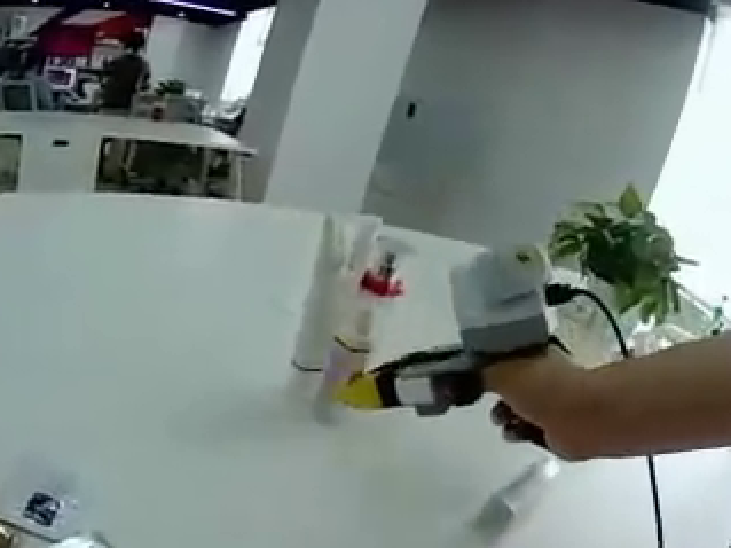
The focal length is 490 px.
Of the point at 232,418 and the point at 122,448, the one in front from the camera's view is the point at 122,448.
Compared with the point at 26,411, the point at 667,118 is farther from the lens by 1.9 meters.
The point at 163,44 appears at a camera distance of 5.5 meters.
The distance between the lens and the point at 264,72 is 2.9 meters.
